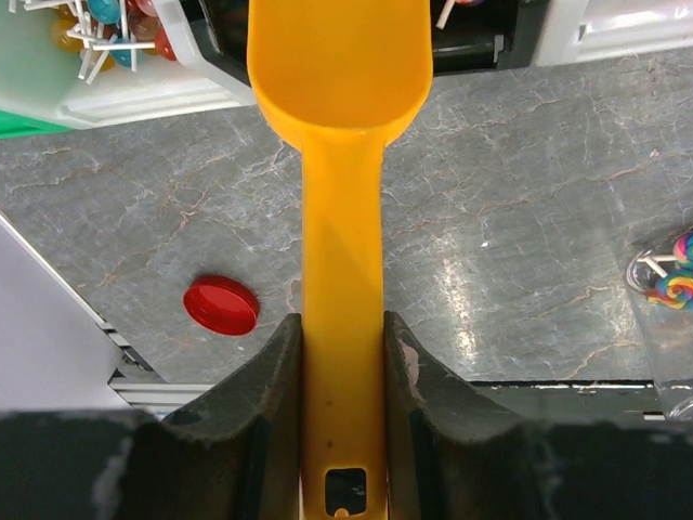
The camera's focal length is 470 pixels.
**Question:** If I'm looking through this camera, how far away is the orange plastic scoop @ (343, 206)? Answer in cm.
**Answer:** 12.4

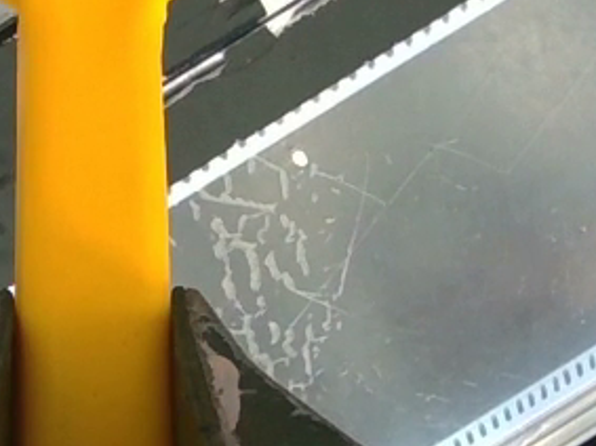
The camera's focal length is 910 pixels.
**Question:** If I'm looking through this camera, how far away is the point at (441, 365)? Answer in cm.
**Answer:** 65.7

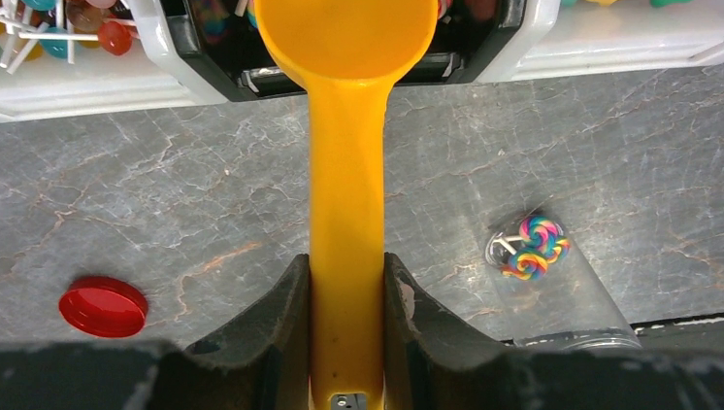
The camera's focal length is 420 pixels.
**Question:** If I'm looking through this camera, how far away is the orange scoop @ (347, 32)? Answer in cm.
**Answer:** 12.4

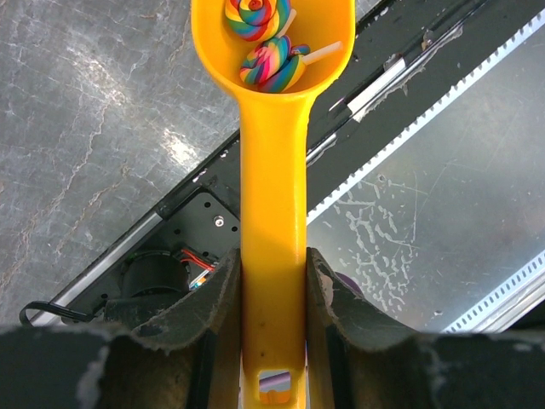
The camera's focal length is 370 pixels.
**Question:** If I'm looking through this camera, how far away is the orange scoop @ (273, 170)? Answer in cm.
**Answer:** 12.3

